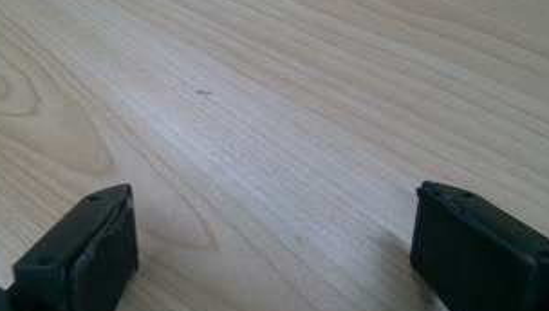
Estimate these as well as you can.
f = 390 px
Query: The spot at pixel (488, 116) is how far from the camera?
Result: about 137 mm
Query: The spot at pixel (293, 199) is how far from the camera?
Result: about 115 mm
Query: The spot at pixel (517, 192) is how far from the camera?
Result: about 122 mm
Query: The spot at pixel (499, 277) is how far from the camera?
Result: about 67 mm
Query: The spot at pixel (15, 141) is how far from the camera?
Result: about 118 mm
